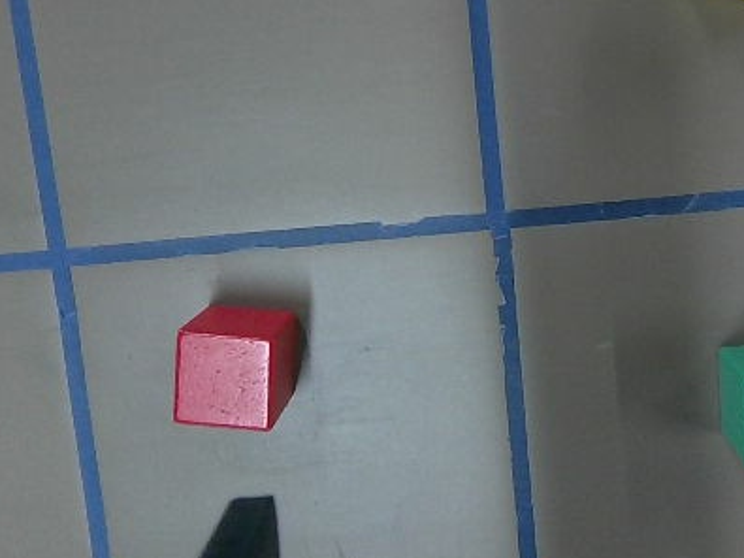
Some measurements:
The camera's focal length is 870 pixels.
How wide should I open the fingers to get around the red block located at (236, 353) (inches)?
2.5 in wide.

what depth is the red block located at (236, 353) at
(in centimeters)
Roughly 42.5 cm.

